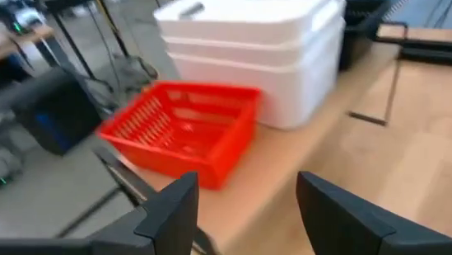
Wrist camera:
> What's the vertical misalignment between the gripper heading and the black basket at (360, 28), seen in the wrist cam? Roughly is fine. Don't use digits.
Up by seven centimetres
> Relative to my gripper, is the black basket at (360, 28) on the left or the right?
Right
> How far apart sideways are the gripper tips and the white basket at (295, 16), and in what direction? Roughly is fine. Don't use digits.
Right by five centimetres
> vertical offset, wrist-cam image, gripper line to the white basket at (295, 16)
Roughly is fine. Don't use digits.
Up by eight centimetres
